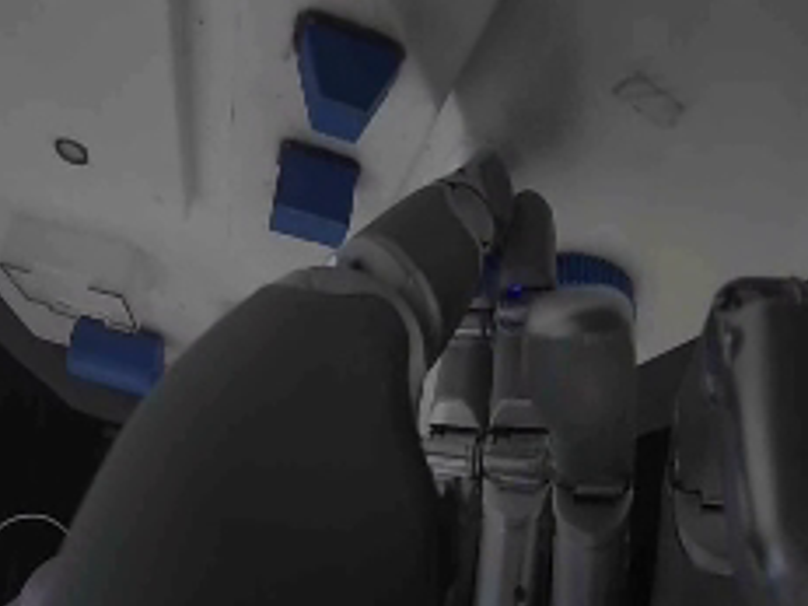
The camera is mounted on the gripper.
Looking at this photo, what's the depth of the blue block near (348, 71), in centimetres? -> 9.1 centimetres
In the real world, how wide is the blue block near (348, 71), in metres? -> 0.018 metres
